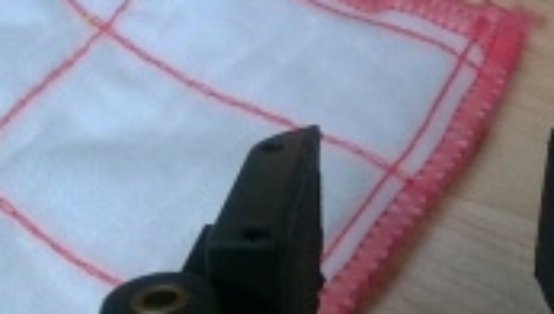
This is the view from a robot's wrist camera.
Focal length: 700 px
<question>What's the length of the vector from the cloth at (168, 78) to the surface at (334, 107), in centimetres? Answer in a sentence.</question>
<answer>The surface at (334, 107) lies at a distance from the cloth at (168, 78) of about 4 cm.</answer>
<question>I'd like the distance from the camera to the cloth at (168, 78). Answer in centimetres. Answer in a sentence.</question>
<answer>Measured from the camera, the cloth at (168, 78) is 16 cm away.</answer>
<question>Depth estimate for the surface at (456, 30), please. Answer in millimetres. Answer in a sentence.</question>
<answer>The camera sees the surface at (456, 30) at a depth of 162 mm.</answer>
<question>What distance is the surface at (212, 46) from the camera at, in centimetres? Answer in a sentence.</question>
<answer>From where the picture was taken, the surface at (212, 46) is about 16 cm away.</answer>
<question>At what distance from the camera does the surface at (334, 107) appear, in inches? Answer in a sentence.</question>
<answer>From the lens, the surface at (334, 107) is about 6 in away.</answer>
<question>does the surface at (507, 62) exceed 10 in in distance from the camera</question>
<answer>No.</answer>
